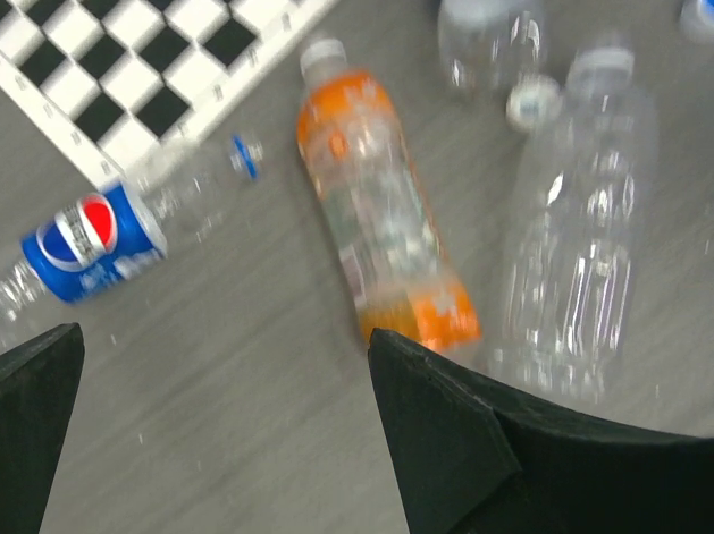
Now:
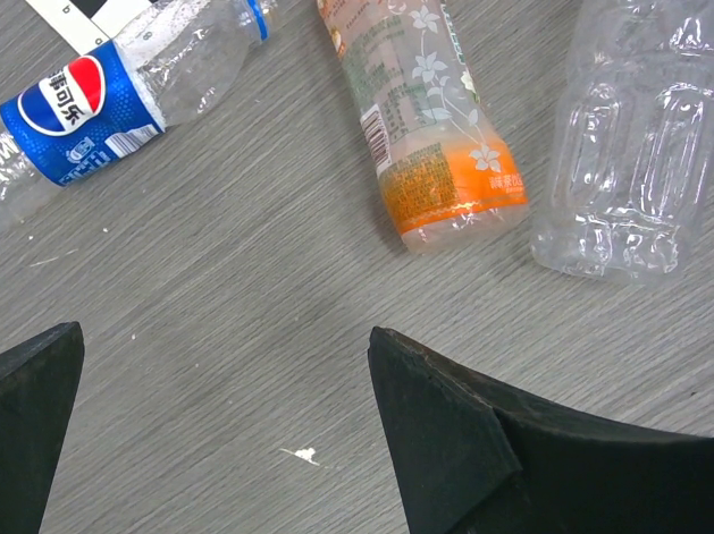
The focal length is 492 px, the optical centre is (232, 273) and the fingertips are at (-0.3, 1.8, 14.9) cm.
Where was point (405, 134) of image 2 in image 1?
[376, 279]
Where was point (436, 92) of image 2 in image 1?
[401, 243]
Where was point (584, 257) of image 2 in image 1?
[527, 383]
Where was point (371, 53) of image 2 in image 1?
[346, 205]
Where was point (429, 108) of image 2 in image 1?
[396, 258]
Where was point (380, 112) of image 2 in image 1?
[355, 256]
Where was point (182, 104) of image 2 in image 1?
[181, 230]
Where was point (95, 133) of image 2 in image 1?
[105, 260]
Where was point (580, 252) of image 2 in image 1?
[524, 378]
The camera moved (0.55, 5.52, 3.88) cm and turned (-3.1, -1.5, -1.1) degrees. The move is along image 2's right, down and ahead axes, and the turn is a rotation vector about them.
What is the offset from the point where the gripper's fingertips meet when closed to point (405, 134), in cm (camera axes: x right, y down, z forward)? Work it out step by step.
In image 1: (376, 279)
Lens distortion: small
With the camera's turn undone = (376, 279) rotated by (3.1, 1.5, 1.1) degrees = (390, 255)
Shift in y = 255 − 134 = 121 px
Pixels from centre = 255 − 273 = -18 px
Depth = (focal length × move down − pixels from centre × move ahead) / shift = (492 × 5.52 − (-18) × 3.88) / 121 = (2715.84 − (-69.84)) / 121 = 2785.68 / 121 = 23.0 cm
Right of the camera = (x − centre x) × depth / focal length = (405 − 232) × 23.0 / 492 = 8.1 cm
Down from the camera = (y − centre y) × depth / focal length = (134 − 273) × 23.0 / 492 = -6.5 cm
From the fingertips = (right, down, depth) − fingertips = (8.1, -6.5, 23.0) − (-0.3, 1.8, 14.9) = (8.4, -8.3, 8.1) cm
Between the fingers? no
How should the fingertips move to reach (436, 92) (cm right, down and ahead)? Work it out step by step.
In image 1: (401, 243)
Lens distortion: small
With the camera's turn undone = (401, 243) rotated by (3.1, 1.5, 1.1) degrees = (417, 219)
Shift in y = 219 − 92 = 127 px
Pixels from centre = 219 − 273 = -54 px
Depth = (focal length × move down − pixels from centre × move ahead) / shift = (492 × 5.52 − (-54) × 3.88) / 127 = (2715.84 − (-209.52)) / 127 = 2925.36 / 127 = 23.0 cm
Right of the camera ≈ 9.7 cm
Down from the camera ≈ -8.6 cm
From the fingertips = (right, down, depth) − fingertips = (9.7, -8.6, 23.0) − (-0.3, 1.8, 14.9) = (10.0, -10.4, 8.1) cm
Between the fingers? no
